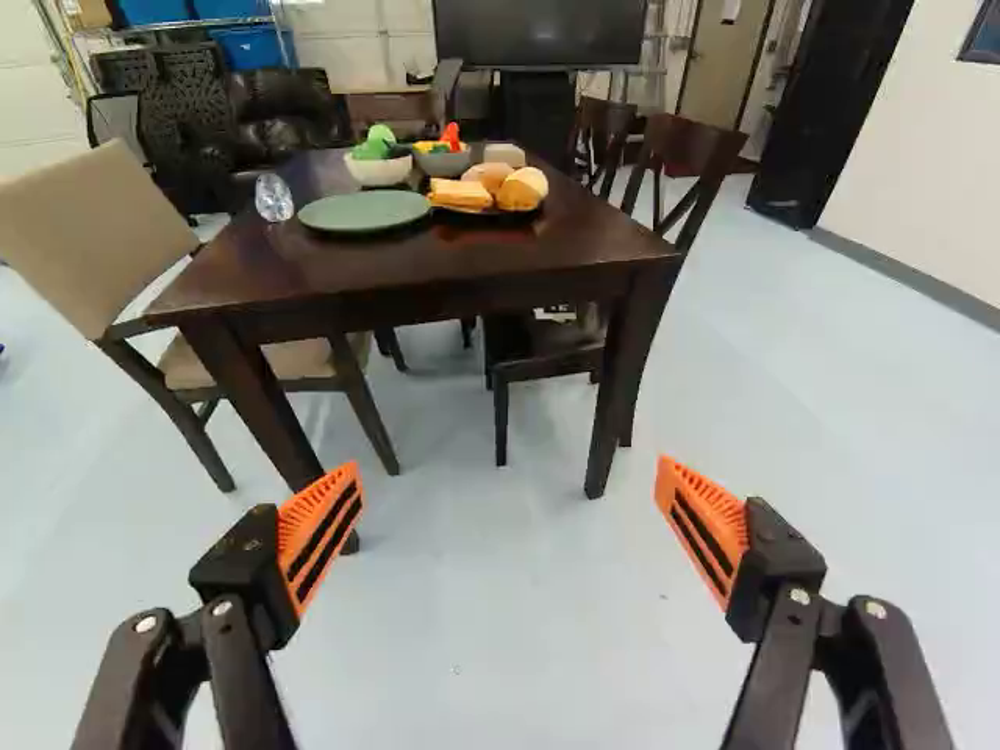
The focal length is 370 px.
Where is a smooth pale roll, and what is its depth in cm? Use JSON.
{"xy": [525, 188], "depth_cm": 72.7}
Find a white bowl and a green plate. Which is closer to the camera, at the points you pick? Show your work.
White bowl: at (380, 172), depth ~ 88.6 cm
Green plate: at (363, 211), depth ~ 75.7 cm
Comparison: 75.7 < 88.6
Closer to the camera: green plate
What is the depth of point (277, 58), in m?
2.743
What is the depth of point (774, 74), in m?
4.423
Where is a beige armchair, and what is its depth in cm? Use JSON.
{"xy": [91, 266], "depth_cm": 70.9}
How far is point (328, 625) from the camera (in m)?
0.809
